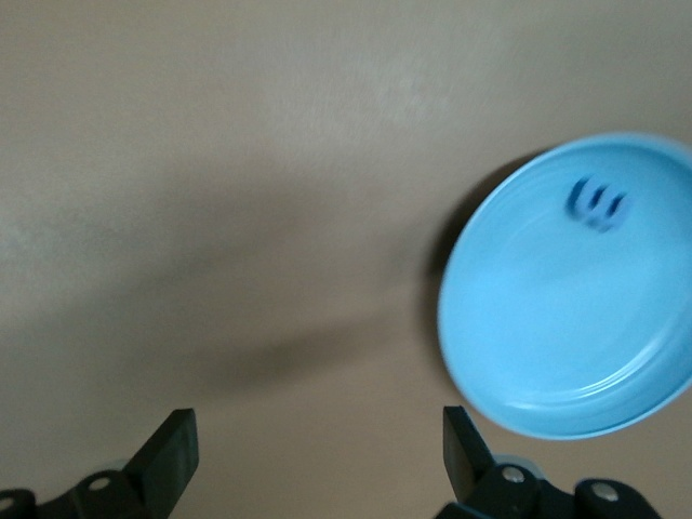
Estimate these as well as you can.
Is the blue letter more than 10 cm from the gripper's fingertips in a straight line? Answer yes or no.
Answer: Yes.
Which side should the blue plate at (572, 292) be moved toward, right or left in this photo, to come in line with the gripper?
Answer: Left.
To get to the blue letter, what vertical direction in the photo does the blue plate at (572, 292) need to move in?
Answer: Up.
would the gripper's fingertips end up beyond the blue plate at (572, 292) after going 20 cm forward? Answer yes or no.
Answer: Yes.
